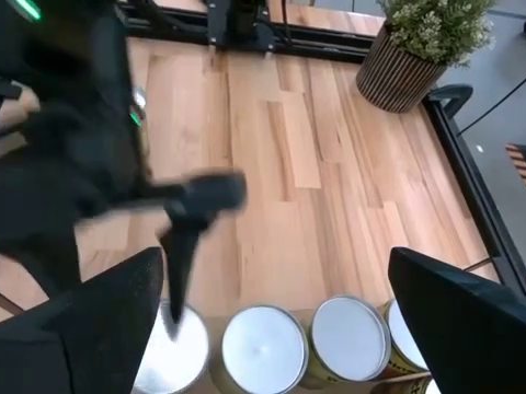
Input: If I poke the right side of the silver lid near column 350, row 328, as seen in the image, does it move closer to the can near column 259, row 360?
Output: yes
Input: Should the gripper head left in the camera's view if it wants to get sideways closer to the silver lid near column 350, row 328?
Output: no
